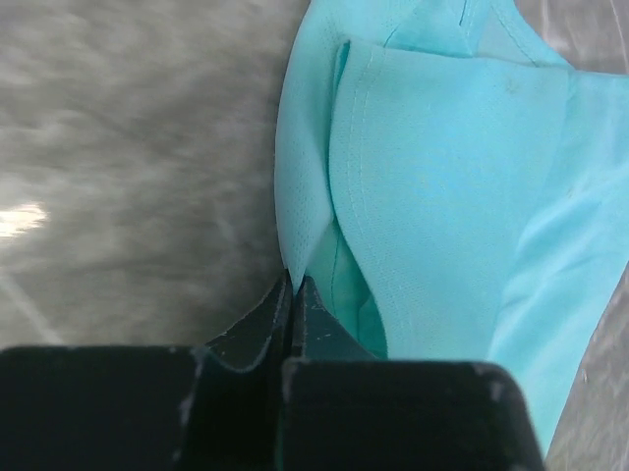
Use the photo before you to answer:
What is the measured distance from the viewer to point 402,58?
0.525ft

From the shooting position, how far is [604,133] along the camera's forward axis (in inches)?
8.98

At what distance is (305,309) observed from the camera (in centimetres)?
10.5

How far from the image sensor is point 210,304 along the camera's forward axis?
5.42 inches

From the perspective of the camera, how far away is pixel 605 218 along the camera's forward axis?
0.789 feet

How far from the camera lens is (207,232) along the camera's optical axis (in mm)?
134

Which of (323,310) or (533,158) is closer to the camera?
(323,310)

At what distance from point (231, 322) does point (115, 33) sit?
10.1cm

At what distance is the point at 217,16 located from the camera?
0.127 m

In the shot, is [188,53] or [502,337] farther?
[502,337]

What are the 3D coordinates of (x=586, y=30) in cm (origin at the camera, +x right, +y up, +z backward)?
(15.8, 12.0, -22.0)

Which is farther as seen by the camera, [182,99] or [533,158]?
[533,158]

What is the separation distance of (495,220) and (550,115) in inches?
2.75

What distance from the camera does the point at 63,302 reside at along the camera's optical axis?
116 millimetres

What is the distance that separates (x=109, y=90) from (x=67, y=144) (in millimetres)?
20

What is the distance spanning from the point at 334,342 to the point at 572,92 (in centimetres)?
22.1

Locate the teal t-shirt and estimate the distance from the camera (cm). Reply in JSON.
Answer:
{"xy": [442, 196], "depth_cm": 17.8}

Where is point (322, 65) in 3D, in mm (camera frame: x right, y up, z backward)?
(4, 66, -145)
